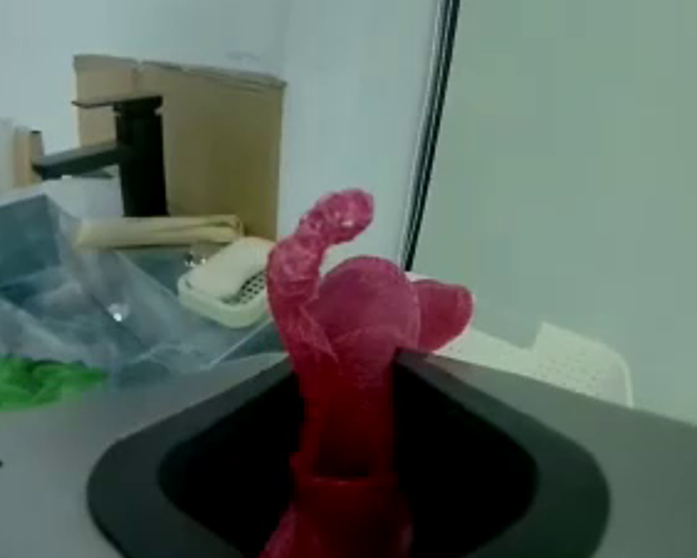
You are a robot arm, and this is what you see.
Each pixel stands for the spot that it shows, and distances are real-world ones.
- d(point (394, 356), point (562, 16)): 0.499m
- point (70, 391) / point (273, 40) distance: 0.462m
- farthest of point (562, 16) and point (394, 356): point (562, 16)
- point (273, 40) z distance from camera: 0.373m
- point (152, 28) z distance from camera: 0.467m
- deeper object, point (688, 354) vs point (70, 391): point (688, 354)
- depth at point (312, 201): 0.417m
